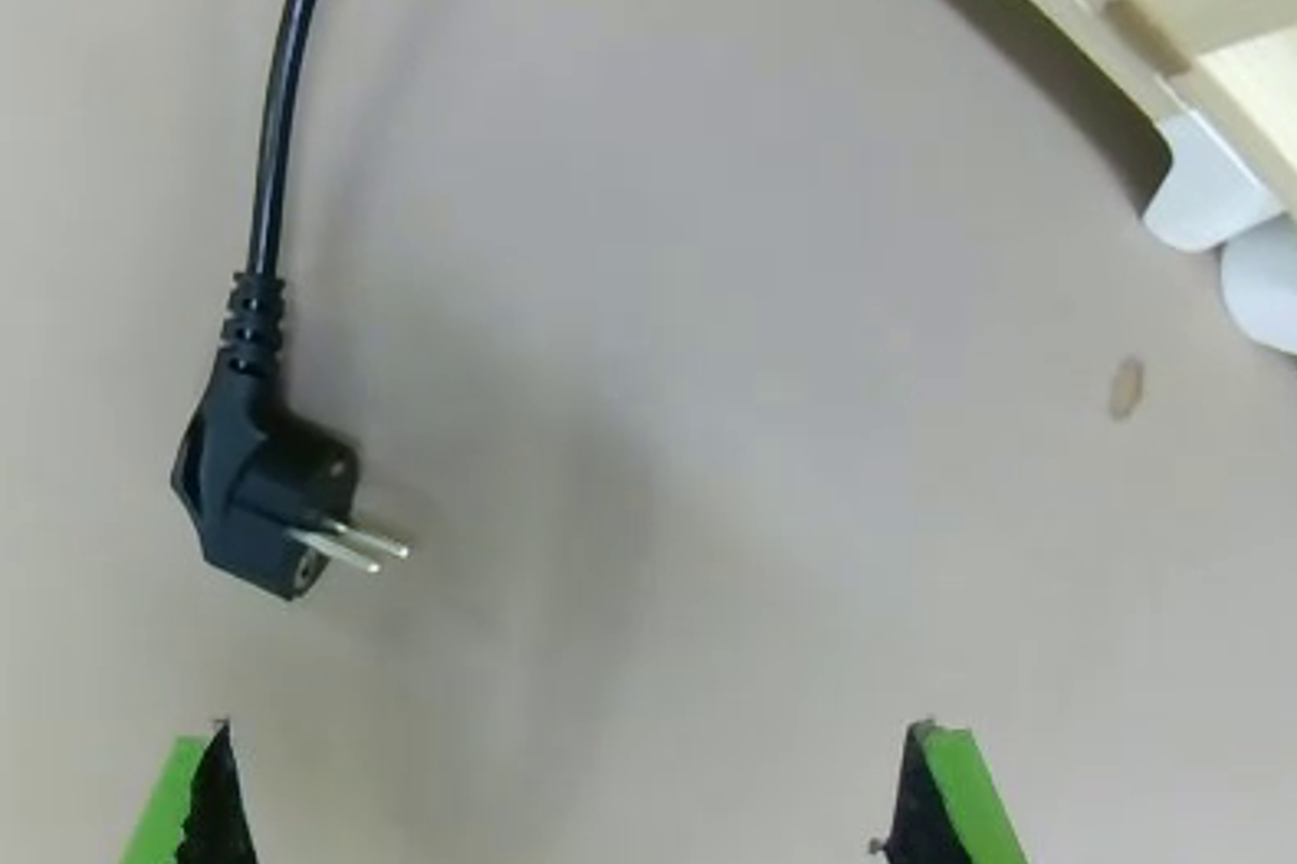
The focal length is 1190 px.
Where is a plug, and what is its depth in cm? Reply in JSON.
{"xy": [264, 477], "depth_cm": 24.6}
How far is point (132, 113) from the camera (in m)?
0.264
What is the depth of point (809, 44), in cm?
26.9
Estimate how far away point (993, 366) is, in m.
0.279
